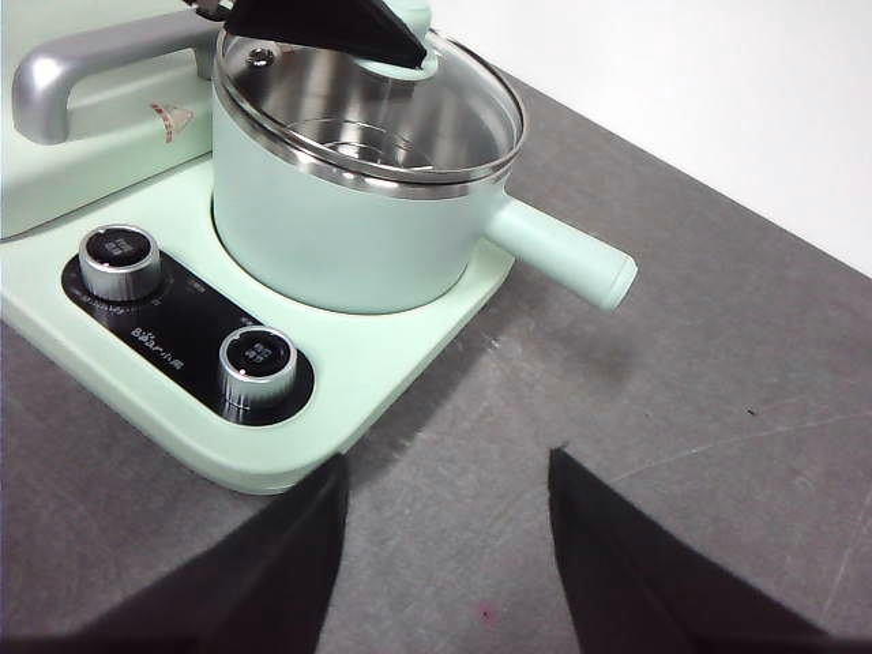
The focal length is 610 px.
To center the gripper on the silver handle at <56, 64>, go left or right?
From what I can see, left.
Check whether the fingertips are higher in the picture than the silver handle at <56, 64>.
No.
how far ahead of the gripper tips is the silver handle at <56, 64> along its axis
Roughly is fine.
About 8 in along the axis.
